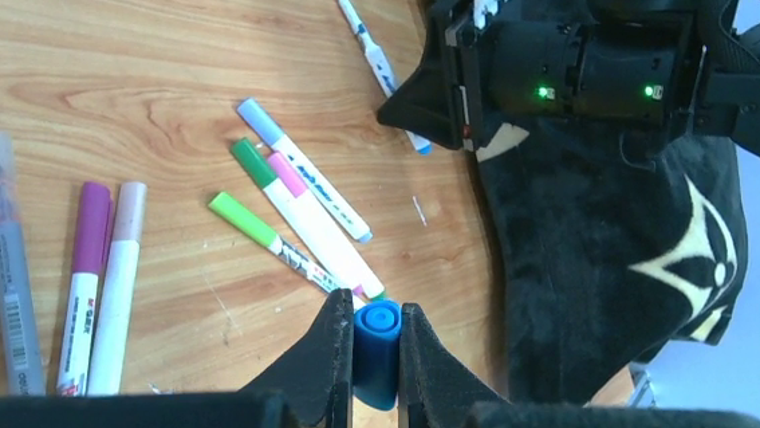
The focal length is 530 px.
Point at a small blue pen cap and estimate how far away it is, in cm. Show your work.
Pixel: (375, 360)
Edge pixels: (374, 407), (378, 301)
Apparent size = sqrt((378 - 374)^2 + (407 - 301)^2) = 106 px
Physical size ≈ 2.7 cm
Distance from the camera = focal length * physical size / apparent size = 530 * 2.7 / 106 = 13.5 cm
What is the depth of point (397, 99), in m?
0.39
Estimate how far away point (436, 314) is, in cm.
41.8
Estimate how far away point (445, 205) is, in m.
0.47
